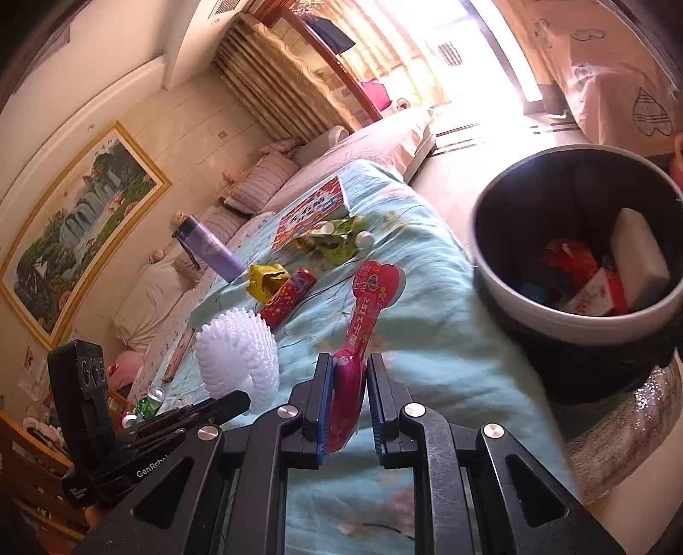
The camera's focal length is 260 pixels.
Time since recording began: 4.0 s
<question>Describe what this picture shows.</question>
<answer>A black gripper holds a pink item over a bed with a light blue cover, with scattered things on it, a lined bin at the right and a framed landscape picture on the wall.</answer>
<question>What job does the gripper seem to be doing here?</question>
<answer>Clearing items off a bed</answer>
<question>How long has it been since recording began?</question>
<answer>It has been 4.0 seconds since recording began.</answer>
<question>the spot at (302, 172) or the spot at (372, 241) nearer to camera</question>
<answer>The spot at (372, 241).</answer>
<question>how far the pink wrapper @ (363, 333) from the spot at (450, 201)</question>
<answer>129 cm.</answer>
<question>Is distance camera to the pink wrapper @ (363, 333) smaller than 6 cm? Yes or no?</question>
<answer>No.</answer>
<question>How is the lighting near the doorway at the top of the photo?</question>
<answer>Very bright and overexposed</answer>
